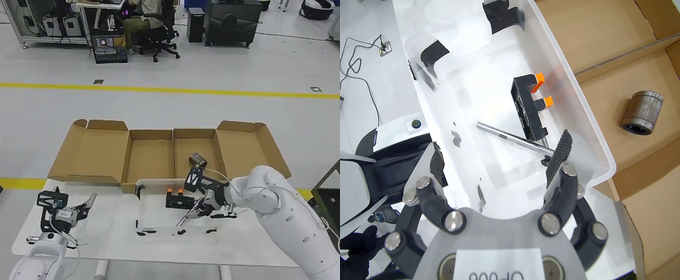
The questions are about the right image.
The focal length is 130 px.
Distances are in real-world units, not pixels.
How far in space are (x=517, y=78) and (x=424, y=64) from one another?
0.529ft

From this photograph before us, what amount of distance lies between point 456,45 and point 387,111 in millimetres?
1135

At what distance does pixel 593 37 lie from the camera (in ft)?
0.860

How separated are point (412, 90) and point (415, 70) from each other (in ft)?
3.492

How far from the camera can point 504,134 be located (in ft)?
0.847

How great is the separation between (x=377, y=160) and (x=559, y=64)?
0.854 metres

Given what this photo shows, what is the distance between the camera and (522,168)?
0.262 metres

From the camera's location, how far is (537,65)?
250 mm

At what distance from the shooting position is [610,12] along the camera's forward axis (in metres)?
0.262

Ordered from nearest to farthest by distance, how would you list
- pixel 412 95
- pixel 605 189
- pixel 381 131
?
pixel 605 189 → pixel 381 131 → pixel 412 95

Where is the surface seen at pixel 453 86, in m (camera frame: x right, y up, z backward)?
(-0.113, 0.104, -0.275)

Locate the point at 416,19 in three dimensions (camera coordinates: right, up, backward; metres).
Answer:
(-0.212, 0.275, -0.286)

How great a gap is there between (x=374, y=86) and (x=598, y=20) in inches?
60.21

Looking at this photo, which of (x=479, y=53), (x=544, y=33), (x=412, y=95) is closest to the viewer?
(x=544, y=33)

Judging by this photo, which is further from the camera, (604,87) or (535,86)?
(604,87)

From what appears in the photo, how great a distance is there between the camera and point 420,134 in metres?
0.617

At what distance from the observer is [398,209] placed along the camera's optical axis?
2.251 feet

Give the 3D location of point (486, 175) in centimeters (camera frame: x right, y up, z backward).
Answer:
(-3.9, -8.2, -26.4)

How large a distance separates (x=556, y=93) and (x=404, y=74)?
1292 millimetres

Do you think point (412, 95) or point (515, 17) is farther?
point (412, 95)

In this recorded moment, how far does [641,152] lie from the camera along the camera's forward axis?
0.252m

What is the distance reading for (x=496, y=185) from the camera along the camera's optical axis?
10.36 inches
